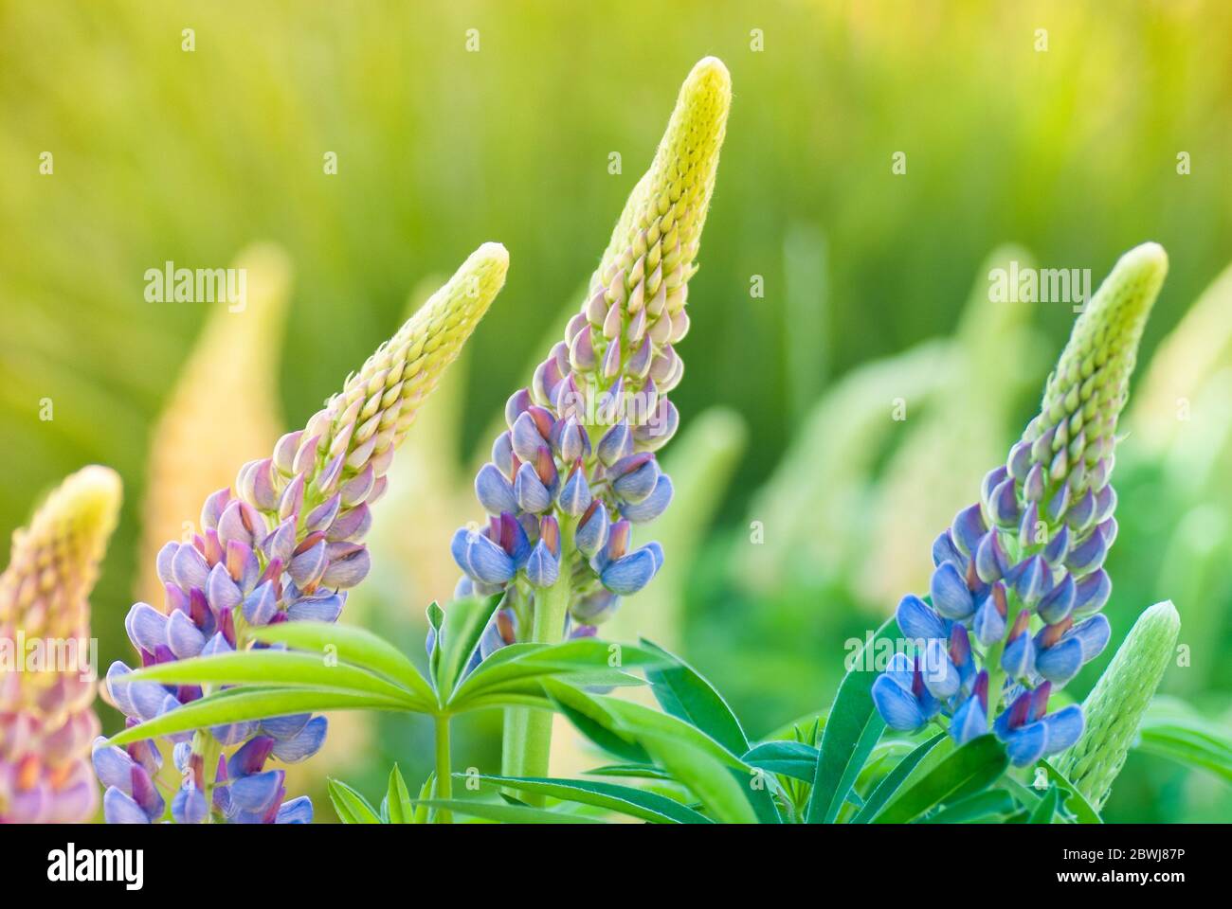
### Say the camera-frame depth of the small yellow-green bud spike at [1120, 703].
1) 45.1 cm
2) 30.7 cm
1)

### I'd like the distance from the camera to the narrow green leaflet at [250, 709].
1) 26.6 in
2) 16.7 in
2)

